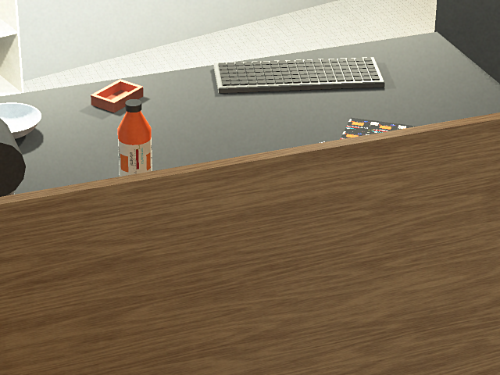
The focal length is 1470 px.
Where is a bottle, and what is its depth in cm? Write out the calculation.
Position in the image: (134, 141)
Edge pixels: (118, 138), (151, 136)
Apparent span = sqrt((151 - 118)**2 + (138 - 136)**2) = 33 px
Real span ~ 6.0 cm
Depth = focal length * real span / apparent span = 1470 * 6.0 / 33 = 267.3 cm
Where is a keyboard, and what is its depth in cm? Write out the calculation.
Position in the image: (298, 75)
Edge pixels: (215, 78), (380, 72)
Apparent span = sqrt((380 - 215)**2 + (78 - 72)**2) = 165 px
Real span ~ 35.8 cm
Depth = focal length * real span / apparent span = 1470 * 35.8 / 165 = 318.9 cm
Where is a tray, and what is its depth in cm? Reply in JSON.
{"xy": [116, 95], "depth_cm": 310.4}
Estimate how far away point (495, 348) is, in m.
2.48
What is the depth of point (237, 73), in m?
3.18
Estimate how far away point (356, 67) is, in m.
3.20
